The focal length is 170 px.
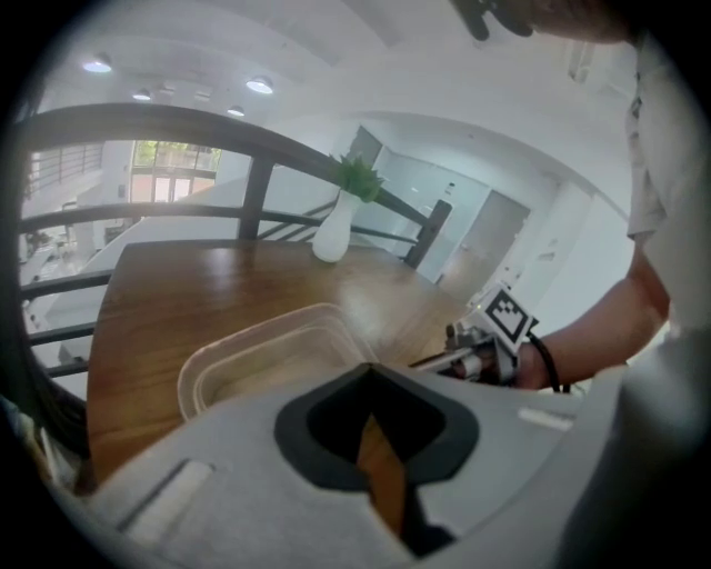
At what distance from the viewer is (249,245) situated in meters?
0.383

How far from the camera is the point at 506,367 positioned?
0.136 m

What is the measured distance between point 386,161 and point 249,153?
4844 millimetres

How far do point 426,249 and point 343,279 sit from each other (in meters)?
1.797

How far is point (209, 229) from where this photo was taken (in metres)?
1.096

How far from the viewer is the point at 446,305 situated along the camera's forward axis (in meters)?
0.633

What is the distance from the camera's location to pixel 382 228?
14.108 feet

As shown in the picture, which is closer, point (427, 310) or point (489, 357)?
point (489, 357)

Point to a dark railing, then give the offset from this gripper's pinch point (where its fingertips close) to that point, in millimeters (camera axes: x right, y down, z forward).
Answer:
(264,177), offset (-288, -355, 285)

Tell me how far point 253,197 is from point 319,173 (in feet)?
0.800

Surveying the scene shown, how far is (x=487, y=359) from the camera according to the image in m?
0.156

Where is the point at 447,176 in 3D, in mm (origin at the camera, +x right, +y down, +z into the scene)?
(1966, -2491, 3309)

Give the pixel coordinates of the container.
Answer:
(268,357)

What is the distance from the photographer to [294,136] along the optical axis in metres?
3.338

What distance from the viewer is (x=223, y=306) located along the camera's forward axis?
0.701 ft

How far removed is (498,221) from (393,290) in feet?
12.989

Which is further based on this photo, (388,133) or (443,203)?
(388,133)

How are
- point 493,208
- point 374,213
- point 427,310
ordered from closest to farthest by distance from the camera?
point 427,310
point 493,208
point 374,213

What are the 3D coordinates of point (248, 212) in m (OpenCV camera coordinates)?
(-0.333, -0.203, 0.414)
